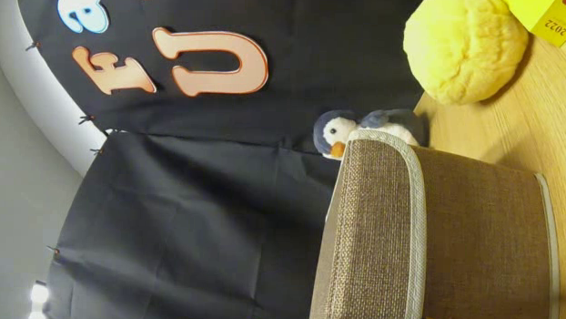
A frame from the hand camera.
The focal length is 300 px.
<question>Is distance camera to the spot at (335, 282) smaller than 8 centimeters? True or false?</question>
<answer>False</answer>
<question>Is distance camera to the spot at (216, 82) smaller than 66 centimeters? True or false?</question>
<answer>False</answer>
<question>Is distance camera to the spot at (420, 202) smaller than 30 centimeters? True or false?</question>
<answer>True</answer>
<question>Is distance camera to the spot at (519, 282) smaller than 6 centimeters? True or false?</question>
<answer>False</answer>
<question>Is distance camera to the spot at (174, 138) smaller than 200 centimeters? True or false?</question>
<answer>True</answer>
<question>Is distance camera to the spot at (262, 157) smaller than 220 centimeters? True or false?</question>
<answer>True</answer>
